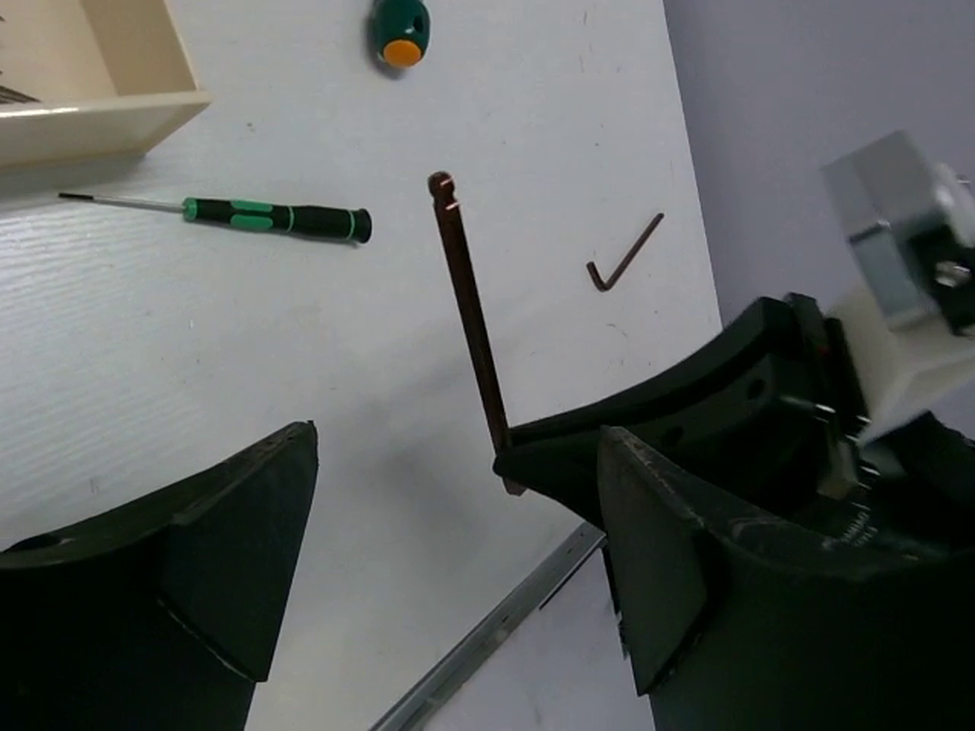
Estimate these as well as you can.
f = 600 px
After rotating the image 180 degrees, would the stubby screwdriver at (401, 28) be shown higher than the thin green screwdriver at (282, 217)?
No
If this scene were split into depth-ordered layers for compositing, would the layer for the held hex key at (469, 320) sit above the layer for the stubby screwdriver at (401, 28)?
Yes
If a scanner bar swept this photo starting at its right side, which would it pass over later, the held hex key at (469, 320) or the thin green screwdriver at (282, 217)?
The thin green screwdriver
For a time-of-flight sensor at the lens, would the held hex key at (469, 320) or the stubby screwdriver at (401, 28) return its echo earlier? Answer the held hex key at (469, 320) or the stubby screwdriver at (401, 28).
The held hex key
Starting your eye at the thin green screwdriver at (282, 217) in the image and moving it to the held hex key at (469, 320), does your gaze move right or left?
Right
